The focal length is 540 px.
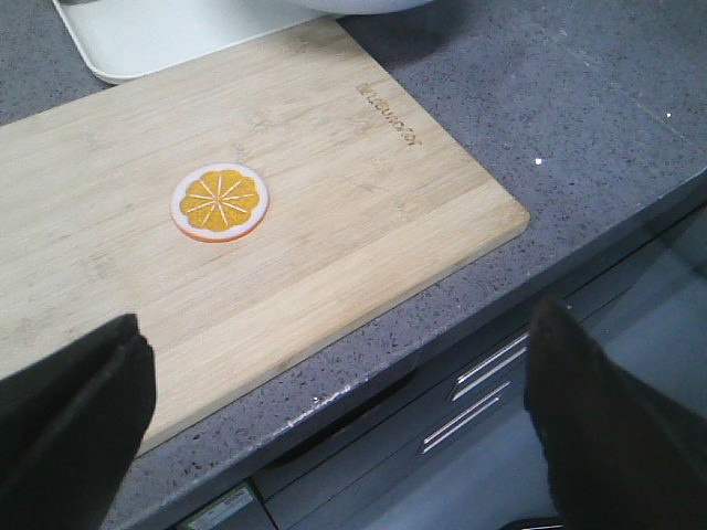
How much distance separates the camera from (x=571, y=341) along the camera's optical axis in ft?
0.29

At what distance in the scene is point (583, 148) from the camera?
0.39 m

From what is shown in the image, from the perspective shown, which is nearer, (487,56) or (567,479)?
(567,479)

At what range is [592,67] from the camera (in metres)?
0.43

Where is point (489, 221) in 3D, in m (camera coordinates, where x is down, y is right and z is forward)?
(-0.012, 0.083, 0.333)

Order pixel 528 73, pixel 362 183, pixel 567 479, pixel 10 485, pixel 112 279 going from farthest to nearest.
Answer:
pixel 528 73 > pixel 362 183 > pixel 112 279 > pixel 567 479 > pixel 10 485

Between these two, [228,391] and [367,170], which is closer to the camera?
[228,391]

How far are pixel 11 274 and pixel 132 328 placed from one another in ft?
0.84

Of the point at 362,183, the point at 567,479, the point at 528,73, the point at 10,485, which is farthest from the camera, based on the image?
the point at 528,73

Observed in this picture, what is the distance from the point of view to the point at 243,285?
30.1 cm

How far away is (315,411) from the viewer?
0.920ft

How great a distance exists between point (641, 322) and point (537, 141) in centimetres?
108.2

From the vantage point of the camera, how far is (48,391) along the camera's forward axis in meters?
0.07

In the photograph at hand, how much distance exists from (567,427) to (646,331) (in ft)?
4.47

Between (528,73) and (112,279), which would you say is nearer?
(112,279)

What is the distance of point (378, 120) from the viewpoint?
377mm

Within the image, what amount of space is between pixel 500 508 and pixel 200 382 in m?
0.96

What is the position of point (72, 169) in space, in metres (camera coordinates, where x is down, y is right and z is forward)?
(-0.044, -0.176, 0.341)

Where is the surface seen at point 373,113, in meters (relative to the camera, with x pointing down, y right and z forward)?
(-0.090, 0.014, 0.381)

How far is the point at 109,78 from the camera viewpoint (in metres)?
0.40

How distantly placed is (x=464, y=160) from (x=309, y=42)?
0.16 meters

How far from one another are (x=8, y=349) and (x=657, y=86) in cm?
46.9

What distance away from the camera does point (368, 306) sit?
0.982ft
